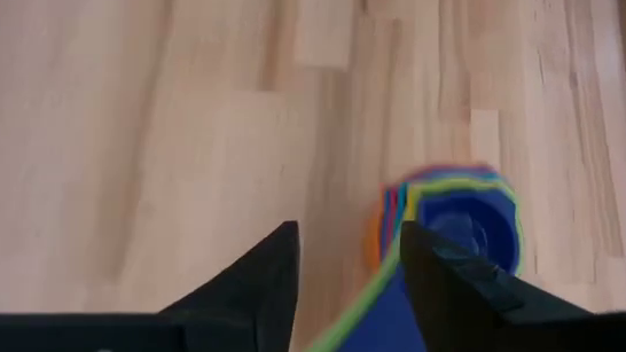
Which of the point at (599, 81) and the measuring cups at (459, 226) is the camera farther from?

That's the point at (599, 81).

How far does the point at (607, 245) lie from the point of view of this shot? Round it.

27 centimeters from the camera.

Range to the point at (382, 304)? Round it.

Roughly 18 centimeters from the viewpoint.

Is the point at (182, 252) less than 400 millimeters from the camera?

Yes.

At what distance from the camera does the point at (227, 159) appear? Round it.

The camera is 25 centimeters from the point at (227, 159).

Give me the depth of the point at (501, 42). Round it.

I'd say 30 centimeters.

